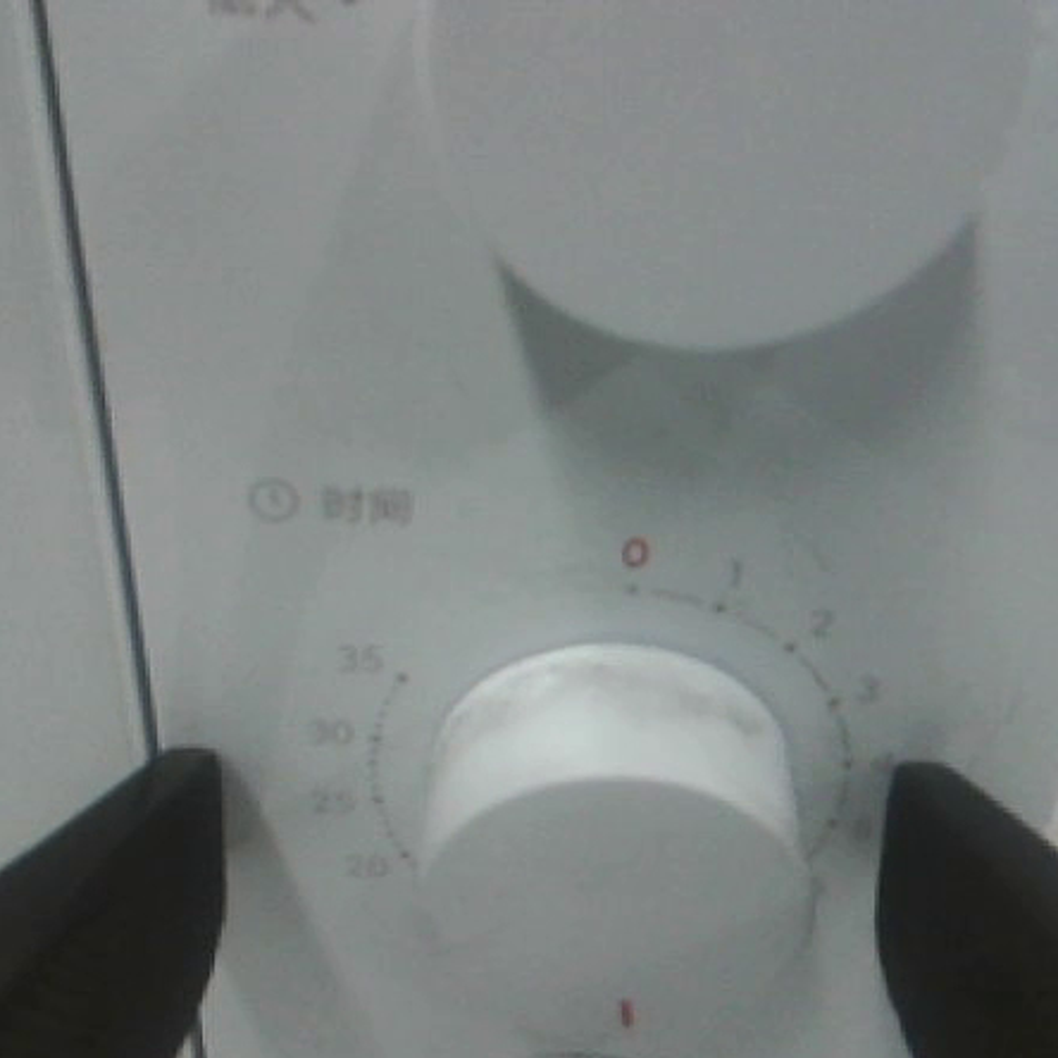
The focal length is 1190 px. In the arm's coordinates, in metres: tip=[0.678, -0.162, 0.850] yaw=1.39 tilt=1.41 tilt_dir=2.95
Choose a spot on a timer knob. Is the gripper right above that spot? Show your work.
Timer knob: pixel (613, 823)
Spot straight below the gripper: (568, 838)
Offset right in the picture ≈ 0.002 m
Offset up in the picture ≈ -0.013 m
Picture right, in the arm's axes = (cos(yaw), sin(yaw)) = (cos(1.39), sin(1.39)) = (0.180, 0.984)
Picture up, in the arm's axes = (-sin(yaw), cos(yaw)) = (-0.984, 0.180)
Move = offset right × picture right + offset up × picture up = 0.002 × (0.180, 0.984) + (-0.013) × (-0.984, 0.180) = (0.013, 0.000) m
Target = tip + move = (0.678, -0.162) + (0.013, 0.000) = (0.691, -0.162) m
Length of the move = √(0.013² + 0.000²) = 0.013 m
Lined up (within 0.02 m)? 0.013 < 0.02, so yes
